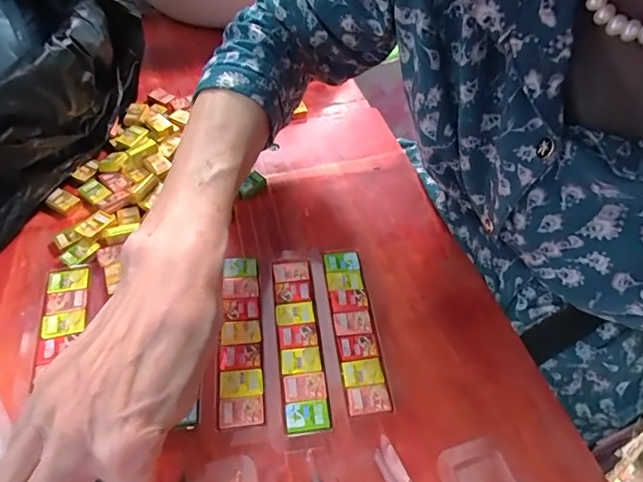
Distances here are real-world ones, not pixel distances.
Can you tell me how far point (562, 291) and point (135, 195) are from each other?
1.018 ft

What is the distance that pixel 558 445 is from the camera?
25.8cm

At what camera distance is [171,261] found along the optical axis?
0.208 metres

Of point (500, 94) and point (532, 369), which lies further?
point (532, 369)

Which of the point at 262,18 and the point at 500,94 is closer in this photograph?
the point at 500,94

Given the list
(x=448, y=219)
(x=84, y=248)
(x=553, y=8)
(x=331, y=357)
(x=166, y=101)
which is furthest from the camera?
(x=166, y=101)

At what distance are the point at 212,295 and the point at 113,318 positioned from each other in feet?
0.147

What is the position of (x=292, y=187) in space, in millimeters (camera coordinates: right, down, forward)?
(-25, -47, 376)

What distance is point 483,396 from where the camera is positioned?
0.273m

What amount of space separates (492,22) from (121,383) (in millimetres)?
225

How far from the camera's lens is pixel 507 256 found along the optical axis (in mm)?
316

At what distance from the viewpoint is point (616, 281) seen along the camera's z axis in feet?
0.758

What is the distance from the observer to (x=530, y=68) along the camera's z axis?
19.9cm

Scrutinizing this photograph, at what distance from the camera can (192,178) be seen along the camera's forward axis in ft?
0.783

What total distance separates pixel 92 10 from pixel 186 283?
0.888ft

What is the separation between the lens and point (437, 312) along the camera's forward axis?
0.306m

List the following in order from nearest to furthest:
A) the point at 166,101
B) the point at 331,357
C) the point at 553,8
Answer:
the point at 553,8, the point at 331,357, the point at 166,101

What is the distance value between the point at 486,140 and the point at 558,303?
13.3 cm

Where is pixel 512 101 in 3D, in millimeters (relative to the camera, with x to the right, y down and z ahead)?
(101, -74, 226)

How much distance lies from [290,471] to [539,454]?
0.148 m

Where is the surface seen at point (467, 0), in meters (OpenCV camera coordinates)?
(0.065, -0.107, 0.190)

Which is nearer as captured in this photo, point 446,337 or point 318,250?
point 446,337

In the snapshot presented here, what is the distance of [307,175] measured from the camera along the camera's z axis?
385 mm
